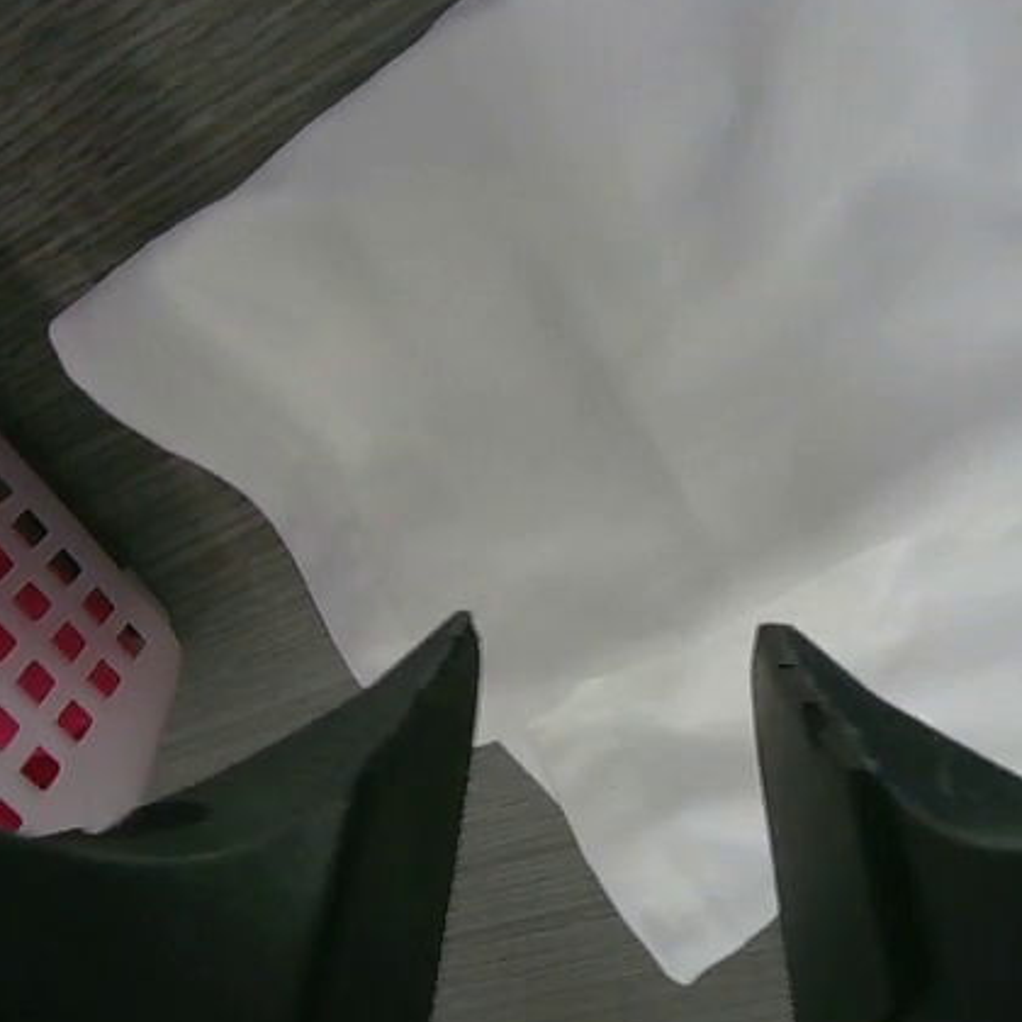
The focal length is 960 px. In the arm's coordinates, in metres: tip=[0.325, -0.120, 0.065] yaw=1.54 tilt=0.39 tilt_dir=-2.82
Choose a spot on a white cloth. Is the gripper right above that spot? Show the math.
White cloth: pixel (925, 295)
Going straight down, the gripper lands at: (660, 487)
Error right in the image ≈ 0.047 m
Error up in the image ≈ 0.041 m
Image right, in the arm's axes = (cos(yaw), sin(yaw)) = (cos(1.54), sin(1.54)) = (0.031, 1.000)
Image up, in the arm's axes = (-sin(yaw), cos(yaw)) = (-1.000, 0.031)
Move = error right * image right + error up * image up = 0.047 * (0.031, 1.000) + 0.041 * (-1.000, 0.031) = (-0.040, 0.048) m
Target = tip + move = (0.325, -0.120) + (-0.040, 0.048) = (0.285, -0.072) m
Distance to move = sqrt((-0.040)^2 + 0.048^2) = 0.062 m
Lined up (within 0.02 m)? 0.062 >= 0.02, so no
